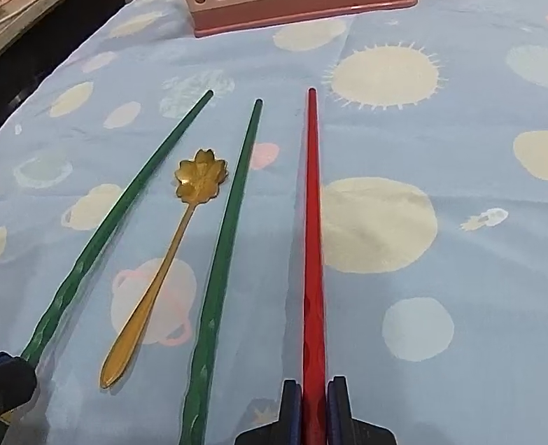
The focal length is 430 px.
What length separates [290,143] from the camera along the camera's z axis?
21.9 centimetres

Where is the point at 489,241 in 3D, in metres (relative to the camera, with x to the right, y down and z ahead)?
(0.083, 0.006, 0.153)

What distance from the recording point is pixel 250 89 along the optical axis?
0.263 metres

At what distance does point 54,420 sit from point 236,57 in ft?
0.840

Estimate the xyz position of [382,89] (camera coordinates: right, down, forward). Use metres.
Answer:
(0.059, -0.076, 0.230)

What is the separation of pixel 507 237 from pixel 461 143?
58 millimetres

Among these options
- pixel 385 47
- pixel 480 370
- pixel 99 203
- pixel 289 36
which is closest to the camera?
pixel 480 370

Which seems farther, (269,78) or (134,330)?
(269,78)

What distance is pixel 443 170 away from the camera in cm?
18.2

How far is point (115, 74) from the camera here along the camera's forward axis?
34.4 cm

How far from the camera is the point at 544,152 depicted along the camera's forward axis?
174 mm

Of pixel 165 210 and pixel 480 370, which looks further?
pixel 165 210

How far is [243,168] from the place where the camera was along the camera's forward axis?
0.213 meters

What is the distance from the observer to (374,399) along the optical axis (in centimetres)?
12.8

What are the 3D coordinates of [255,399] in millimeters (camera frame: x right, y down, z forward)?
(-7, 59, 138)

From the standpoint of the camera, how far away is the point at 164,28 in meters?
0.389

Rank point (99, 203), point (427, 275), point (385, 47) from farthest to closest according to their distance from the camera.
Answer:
point (385, 47), point (99, 203), point (427, 275)

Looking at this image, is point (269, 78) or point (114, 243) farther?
point (269, 78)

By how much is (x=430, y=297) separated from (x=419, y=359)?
0.97 inches

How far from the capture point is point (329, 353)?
0.466 feet

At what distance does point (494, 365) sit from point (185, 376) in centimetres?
11.0

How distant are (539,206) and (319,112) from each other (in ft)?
0.402

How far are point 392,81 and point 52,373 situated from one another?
230 mm
